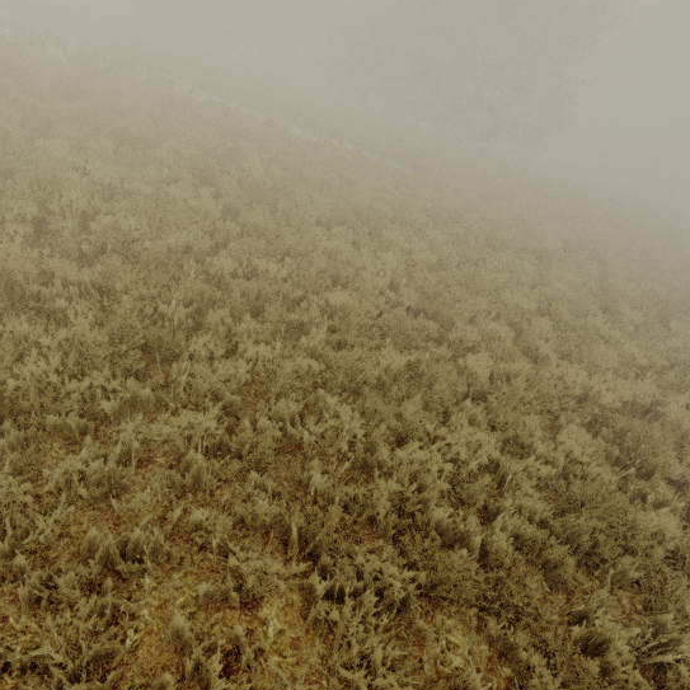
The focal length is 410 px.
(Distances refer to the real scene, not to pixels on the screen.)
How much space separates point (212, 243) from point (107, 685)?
19.4ft

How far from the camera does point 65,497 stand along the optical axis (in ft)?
9.68

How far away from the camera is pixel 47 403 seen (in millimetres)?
3654

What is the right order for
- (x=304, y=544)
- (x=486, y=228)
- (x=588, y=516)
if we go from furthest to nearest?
(x=486, y=228) > (x=588, y=516) > (x=304, y=544)

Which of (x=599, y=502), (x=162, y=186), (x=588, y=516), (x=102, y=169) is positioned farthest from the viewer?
(x=162, y=186)

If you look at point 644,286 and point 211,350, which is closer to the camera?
point 211,350

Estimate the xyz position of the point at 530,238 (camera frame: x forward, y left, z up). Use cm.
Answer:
(1303, -578, 335)

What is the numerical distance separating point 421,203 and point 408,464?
11.0 metres

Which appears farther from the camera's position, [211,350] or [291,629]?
[211,350]

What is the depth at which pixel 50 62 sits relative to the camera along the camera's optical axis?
15589 millimetres

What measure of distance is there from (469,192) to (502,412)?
14901 millimetres

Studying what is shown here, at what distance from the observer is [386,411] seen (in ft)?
15.5

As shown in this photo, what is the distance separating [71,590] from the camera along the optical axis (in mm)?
2516

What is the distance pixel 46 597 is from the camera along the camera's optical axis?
2.57 meters

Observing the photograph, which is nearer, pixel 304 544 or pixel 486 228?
pixel 304 544

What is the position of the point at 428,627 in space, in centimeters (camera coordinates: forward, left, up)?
(329, -66, -224)

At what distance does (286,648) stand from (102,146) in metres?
10.6

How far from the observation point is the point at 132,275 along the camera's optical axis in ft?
16.1

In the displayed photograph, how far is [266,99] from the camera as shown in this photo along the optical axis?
2411 centimetres

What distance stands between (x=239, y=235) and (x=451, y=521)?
6.05 meters
